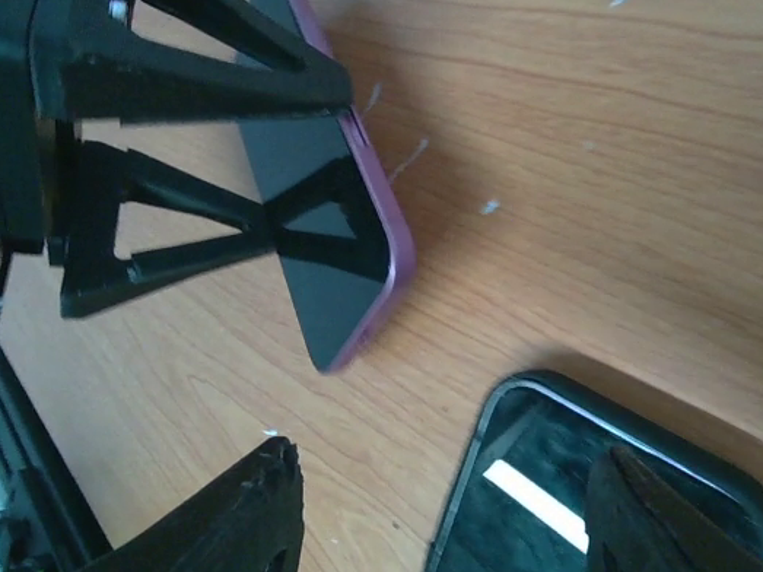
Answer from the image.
**Check whether the phone at x=315, y=165 lies right of the TCP.**
no

**fingertips to the phone at x=315, y=165, forward component along the gripper's pointing direction only? Roughly is fine.**
11cm

**In the wrist camera image, does the gripper need to move up or down to point straight at the phone at x=315, y=165?**
up

